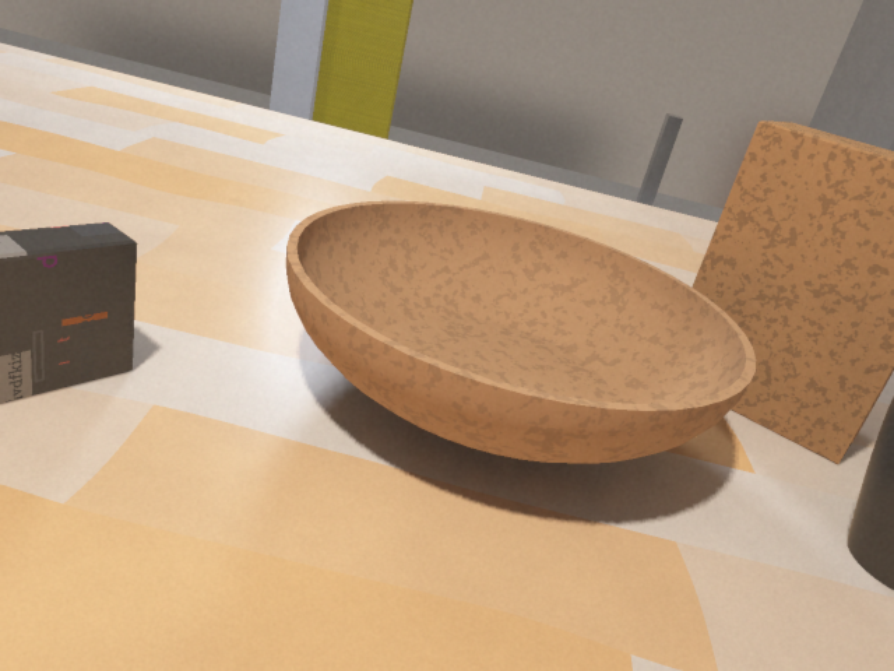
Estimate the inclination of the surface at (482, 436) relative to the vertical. 36 deg
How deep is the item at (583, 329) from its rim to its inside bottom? 4 centimeters
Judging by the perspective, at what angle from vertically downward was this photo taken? 65 deg
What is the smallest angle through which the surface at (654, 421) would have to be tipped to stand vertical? 4 deg
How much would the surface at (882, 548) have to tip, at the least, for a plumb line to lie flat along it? 12 deg
